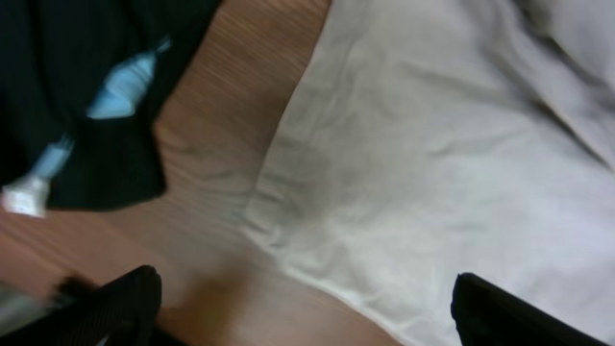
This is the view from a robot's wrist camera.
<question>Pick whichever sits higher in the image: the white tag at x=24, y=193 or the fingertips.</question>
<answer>In the image, the white tag at x=24, y=193 appears higher than the fingertips.</answer>
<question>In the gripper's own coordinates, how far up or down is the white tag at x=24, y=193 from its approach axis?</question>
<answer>Shift 74 mm down.</answer>
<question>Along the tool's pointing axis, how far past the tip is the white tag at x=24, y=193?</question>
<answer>Still 185 mm.</answer>
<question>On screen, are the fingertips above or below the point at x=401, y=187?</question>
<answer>The fingertips appear below the point at x=401, y=187 in the camera image.</answer>
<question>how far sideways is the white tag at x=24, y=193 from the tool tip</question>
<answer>Approximately 271 mm to the left.</answer>
